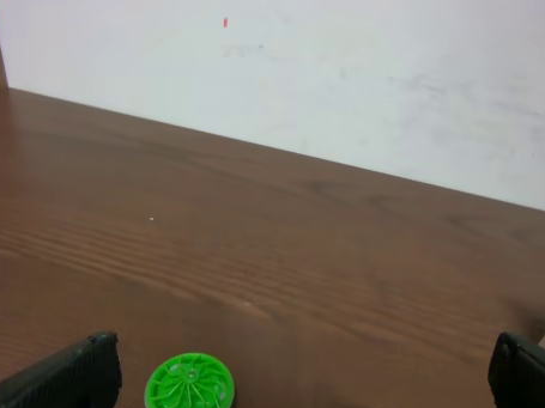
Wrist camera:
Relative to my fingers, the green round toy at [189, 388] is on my left.
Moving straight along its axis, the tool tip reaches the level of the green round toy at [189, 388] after 0.09 m.
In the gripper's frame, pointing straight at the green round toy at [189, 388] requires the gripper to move down.
